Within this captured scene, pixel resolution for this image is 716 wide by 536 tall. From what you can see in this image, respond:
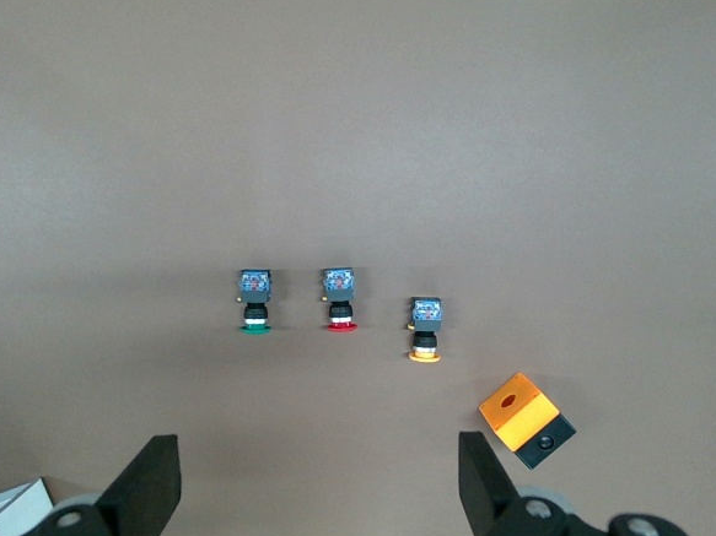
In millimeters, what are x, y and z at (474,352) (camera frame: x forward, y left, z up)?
(611, -149, -109)

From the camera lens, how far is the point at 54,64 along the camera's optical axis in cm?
56.2

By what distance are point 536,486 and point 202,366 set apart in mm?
471

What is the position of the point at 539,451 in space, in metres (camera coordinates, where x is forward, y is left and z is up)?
(0.550, -0.211, -0.214)

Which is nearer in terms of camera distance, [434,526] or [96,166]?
[96,166]

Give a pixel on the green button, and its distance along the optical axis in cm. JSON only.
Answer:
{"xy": [254, 302], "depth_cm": 57.3}

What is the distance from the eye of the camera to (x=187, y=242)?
0.591 m

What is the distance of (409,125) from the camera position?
57.5cm

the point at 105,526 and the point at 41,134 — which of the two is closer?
the point at 105,526

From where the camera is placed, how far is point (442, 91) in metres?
0.570

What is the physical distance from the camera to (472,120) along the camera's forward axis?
0.575 metres

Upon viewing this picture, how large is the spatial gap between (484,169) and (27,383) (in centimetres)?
64.7

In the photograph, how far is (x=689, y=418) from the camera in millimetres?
624

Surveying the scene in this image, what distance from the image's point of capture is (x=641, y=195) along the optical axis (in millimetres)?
588

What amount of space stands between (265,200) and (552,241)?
0.359m

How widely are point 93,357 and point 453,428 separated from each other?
0.478 metres

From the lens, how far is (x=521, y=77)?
1.868ft

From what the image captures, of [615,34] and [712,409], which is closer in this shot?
[615,34]
